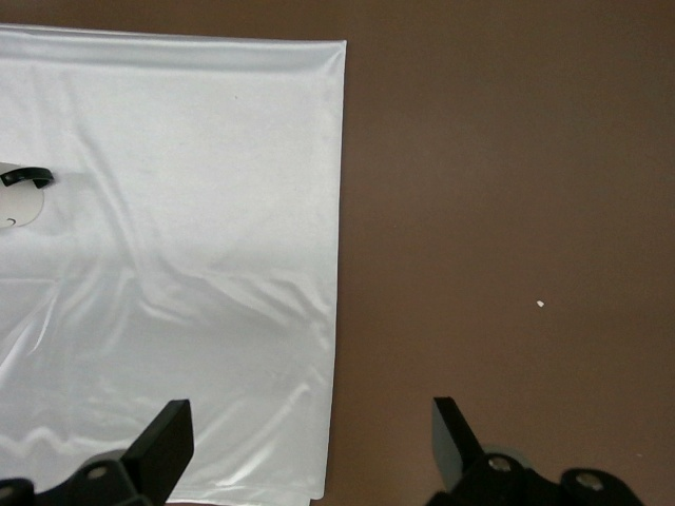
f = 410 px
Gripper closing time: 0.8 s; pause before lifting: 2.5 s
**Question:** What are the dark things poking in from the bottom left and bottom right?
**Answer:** Gripper fingers

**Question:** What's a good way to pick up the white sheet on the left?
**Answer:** Pinch an edge and lift gently

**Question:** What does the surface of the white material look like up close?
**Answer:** It is smooth and slightly shiny, with soft wrinkles running across it.

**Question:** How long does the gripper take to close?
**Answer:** 0.8 s

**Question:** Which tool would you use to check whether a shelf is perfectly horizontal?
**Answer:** A spirit level

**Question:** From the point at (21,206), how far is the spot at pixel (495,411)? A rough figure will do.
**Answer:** 75cm

